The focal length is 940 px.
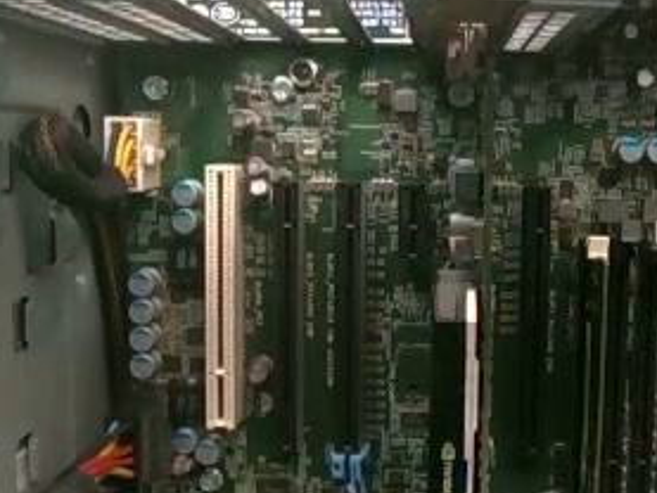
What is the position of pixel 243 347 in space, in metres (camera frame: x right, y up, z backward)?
(-0.027, -0.034, -0.319)

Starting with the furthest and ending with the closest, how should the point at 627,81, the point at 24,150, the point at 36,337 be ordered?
1. the point at 627,81
2. the point at 36,337
3. the point at 24,150

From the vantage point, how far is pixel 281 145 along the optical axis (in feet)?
1.029

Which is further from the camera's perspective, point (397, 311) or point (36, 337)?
point (397, 311)

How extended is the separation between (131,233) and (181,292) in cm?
2.5

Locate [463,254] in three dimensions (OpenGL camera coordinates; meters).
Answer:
(0.036, -0.002, -0.248)

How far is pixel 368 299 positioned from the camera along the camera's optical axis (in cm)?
31.6

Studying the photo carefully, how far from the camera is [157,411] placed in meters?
0.318

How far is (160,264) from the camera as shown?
1.055ft

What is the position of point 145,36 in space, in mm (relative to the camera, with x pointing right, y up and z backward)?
(-54, 63, -291)

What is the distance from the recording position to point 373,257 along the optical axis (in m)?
0.314

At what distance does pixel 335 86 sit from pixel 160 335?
0.101 m

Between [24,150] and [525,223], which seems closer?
[24,150]

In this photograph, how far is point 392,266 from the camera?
0.314m

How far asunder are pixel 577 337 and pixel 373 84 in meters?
0.109

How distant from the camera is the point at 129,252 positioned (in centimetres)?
32.3

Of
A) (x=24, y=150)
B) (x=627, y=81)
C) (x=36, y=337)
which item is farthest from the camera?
(x=627, y=81)

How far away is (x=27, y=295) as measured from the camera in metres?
0.272

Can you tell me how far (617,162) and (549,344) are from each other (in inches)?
2.58

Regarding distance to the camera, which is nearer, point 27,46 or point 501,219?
point 27,46

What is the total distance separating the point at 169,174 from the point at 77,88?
0.040 m

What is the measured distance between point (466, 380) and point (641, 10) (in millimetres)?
135

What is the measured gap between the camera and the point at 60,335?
0.293 meters
